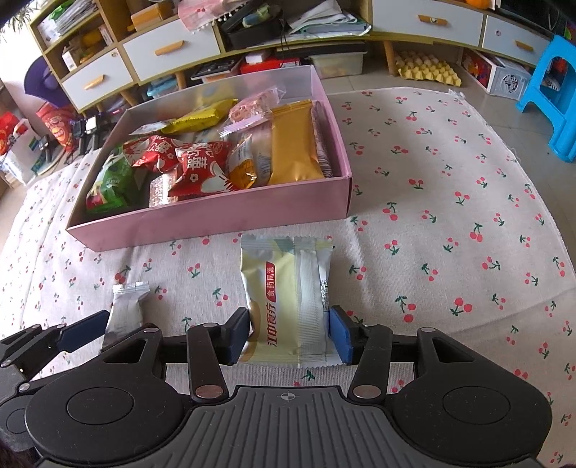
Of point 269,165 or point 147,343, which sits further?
point 269,165

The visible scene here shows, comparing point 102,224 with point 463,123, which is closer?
point 102,224

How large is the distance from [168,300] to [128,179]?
0.120 meters

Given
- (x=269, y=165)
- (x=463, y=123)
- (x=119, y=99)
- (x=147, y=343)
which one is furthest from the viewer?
(x=119, y=99)

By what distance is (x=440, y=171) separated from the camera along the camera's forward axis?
20.7 centimetres

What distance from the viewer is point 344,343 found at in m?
0.096

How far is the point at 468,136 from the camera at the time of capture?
0.218m

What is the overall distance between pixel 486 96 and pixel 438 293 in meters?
1.149

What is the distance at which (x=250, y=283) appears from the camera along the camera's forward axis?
144 millimetres

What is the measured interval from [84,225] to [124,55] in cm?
97.9

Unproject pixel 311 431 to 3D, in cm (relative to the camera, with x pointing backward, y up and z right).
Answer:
(-4.5, -3.6, 0.5)

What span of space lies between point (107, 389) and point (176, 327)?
0.433 feet

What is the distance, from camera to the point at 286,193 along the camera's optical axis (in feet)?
0.560

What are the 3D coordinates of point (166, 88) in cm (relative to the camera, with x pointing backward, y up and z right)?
(-88.2, 65.9, -50.6)

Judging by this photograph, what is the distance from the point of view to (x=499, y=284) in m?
0.150

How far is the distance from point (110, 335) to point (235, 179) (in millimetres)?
145

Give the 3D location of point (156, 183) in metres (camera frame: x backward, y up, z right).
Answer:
(-0.205, 0.055, -0.113)

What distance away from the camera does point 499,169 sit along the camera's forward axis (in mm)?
190

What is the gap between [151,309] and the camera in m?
0.183

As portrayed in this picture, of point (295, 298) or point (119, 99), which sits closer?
point (295, 298)

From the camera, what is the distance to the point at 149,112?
0.919ft

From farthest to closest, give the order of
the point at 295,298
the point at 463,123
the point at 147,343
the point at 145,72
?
the point at 145,72
the point at 463,123
the point at 295,298
the point at 147,343

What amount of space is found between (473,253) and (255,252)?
0.514 feet
